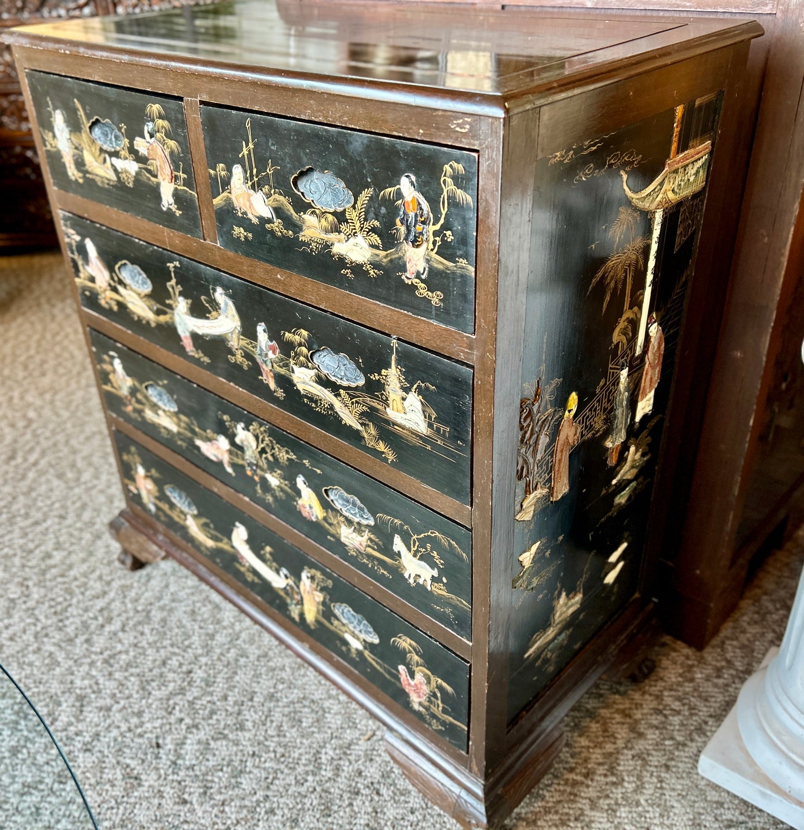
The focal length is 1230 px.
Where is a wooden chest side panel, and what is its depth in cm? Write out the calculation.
Position in the image: (598, 377)
Edge pixels: (513, 715), (648, 118)
Span in the image = sqrt((648 - 513)^2 + (715 - 118)^2) = 612 px
Actual span: about 69.0 cm
Depth = focal length * actual span / span in the image = 1230 * 69.0 / 612 = 138.7 cm
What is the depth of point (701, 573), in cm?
179.7
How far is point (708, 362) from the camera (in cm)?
162.4
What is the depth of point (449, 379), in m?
1.265
